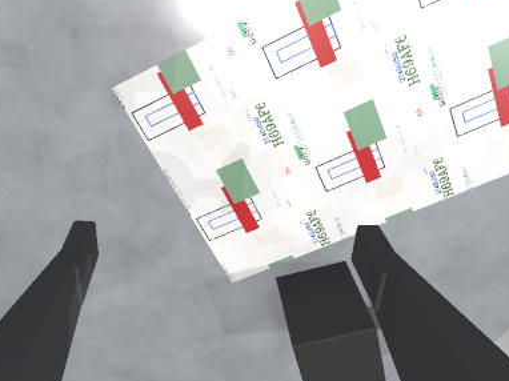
Query: Quick sanity check: is the box seen at [331, 333] closer than 300 mm to the end effector tips?
Result: yes
Query: how far the sheet of paper seen at [363, 91] from gripper fingers
Result: approximately 231 mm
Query: How far apart are the jaw tips and pixel [295, 185]?
Result: approximately 231 mm
